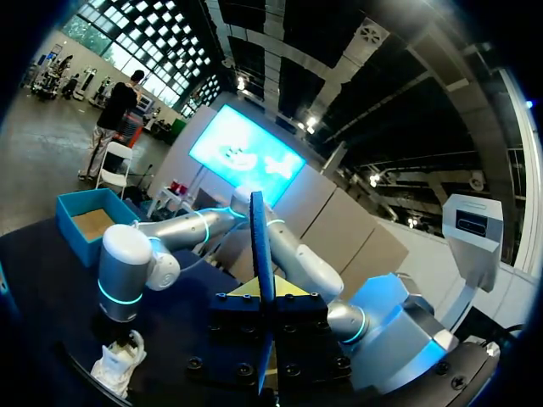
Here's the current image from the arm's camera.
[request] From where this photo was taken, how far away is the point at (207, 98)?
[reply] 6.85 m
[request] How distant is the point at (370, 131) from the point at (392, 258)?
[reply] 4.44 m
[request] how far away is the point at (165, 194) from the point at (148, 135)
[reply] 5.76 m
[request] camera to the point at (165, 194) distance pls
[reply] 1.89 m
